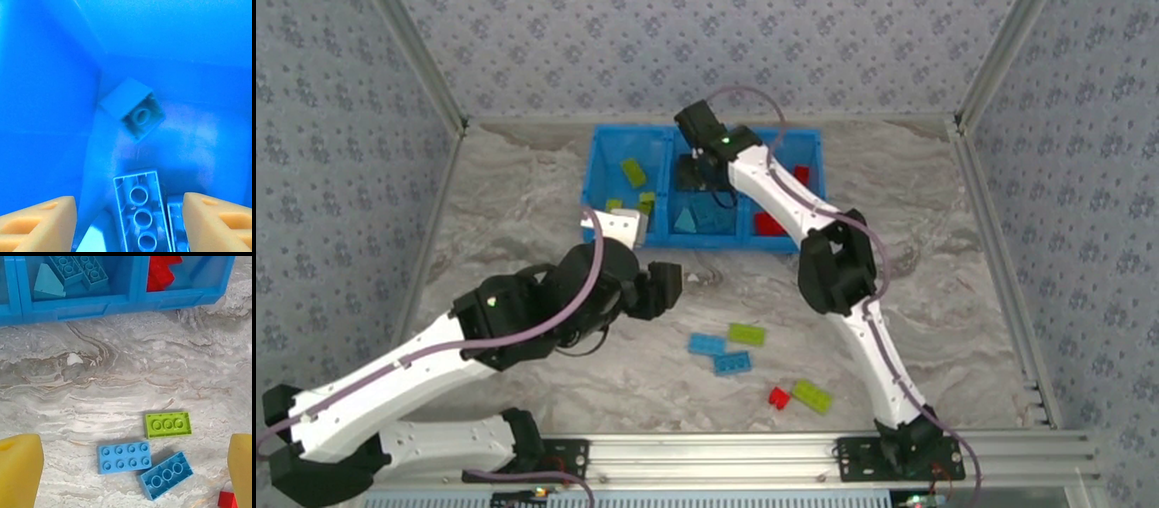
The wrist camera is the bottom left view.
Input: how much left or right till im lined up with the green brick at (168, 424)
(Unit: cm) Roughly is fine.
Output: Right by 5 centimetres
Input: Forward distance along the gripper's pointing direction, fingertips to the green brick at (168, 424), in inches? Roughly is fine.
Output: 9 inches
